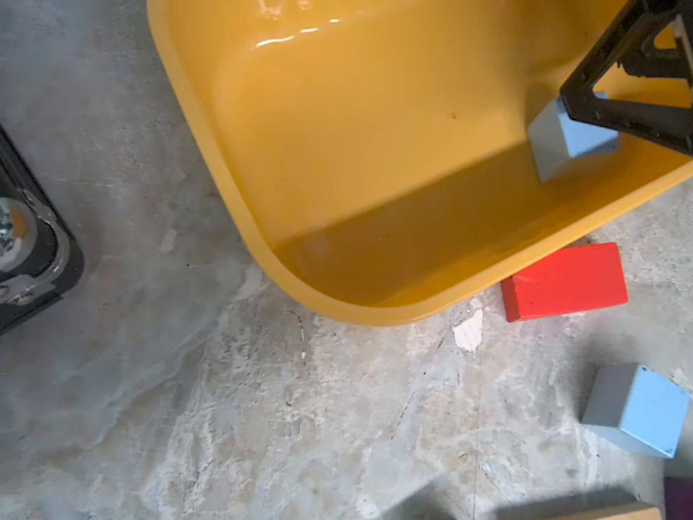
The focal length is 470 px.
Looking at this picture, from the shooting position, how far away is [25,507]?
0.627 feet

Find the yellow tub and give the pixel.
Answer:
[193, 82]

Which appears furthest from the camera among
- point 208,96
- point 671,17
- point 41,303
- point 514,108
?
point 514,108

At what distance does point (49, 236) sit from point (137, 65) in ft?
0.33

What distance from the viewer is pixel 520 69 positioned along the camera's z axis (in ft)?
0.84

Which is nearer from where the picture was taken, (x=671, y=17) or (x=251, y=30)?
(x=671, y=17)

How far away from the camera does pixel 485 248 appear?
228mm

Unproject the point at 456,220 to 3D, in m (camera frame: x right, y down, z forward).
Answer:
(0.056, -0.018, 0.231)

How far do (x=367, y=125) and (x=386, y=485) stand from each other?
6.35 inches

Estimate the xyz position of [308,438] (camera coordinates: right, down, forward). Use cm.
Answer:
(-1.6, 7.4, 20.4)

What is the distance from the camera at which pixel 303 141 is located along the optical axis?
0.23 meters

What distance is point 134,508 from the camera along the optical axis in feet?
0.64

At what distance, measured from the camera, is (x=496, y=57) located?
0.26m

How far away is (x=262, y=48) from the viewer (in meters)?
0.24

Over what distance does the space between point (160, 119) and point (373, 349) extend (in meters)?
0.14

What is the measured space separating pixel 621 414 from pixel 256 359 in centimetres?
16.3

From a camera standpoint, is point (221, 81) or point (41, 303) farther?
point (221, 81)

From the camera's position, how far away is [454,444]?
20.8 cm
